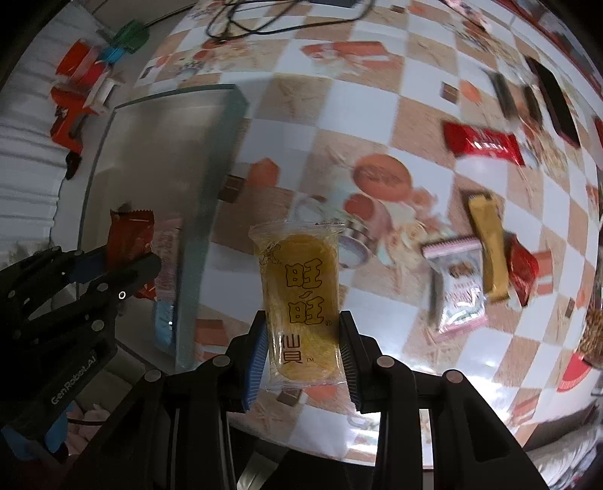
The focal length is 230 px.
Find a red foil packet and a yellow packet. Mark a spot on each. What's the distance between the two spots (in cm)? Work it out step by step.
Red foil packet: at (463, 140), depth: about 16.3 cm
Yellow packet: at (296, 254), depth: about 10.7 cm
Offset across the image: about 19.1 cm
Depth offset = 16.3 - 10.7 = 5.6 cm
Distance = sqrt(offset across the image^2 + depth offset^2) = sqrt(19.1^2 + 5.6^2) = 19.9 cm
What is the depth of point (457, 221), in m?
0.171
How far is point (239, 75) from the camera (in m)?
0.191
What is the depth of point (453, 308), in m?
0.174
